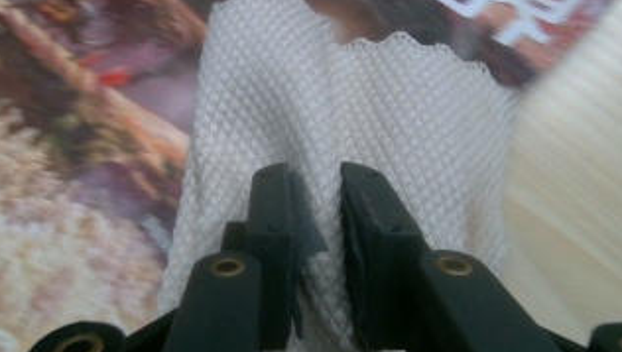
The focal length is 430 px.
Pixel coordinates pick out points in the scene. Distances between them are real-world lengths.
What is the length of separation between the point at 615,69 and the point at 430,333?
15.7cm

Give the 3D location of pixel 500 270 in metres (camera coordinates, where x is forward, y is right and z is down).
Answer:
(0.123, 0.052, 0.026)

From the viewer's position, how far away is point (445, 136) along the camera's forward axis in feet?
0.36

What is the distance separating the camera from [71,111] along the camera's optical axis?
129 millimetres

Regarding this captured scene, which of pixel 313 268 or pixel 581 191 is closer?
pixel 313 268

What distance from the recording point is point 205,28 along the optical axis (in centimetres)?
14.9

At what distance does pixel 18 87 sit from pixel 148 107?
44 millimetres

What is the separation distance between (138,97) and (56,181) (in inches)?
1.43

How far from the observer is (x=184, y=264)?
0.312 feet

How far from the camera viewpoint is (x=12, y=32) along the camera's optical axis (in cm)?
14.0

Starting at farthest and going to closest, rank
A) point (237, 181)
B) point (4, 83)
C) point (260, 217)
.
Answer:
point (4, 83) > point (237, 181) > point (260, 217)

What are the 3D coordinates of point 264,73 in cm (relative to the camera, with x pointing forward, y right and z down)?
(10.6, -1.2, -2.6)

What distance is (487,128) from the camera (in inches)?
4.83

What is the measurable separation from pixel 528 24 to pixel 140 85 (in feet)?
0.46

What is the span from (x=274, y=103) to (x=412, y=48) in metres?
0.05

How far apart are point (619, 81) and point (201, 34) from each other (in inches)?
6.10

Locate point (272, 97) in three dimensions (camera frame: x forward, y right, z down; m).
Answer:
(0.103, -0.009, -0.019)

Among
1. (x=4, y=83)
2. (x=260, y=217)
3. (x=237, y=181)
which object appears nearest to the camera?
(x=260, y=217)

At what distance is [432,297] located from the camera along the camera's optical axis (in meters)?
0.06

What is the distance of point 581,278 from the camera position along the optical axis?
0.13 meters

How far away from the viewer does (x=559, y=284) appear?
13.1 cm

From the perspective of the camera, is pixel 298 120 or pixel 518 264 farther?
pixel 518 264

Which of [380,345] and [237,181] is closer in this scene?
[380,345]
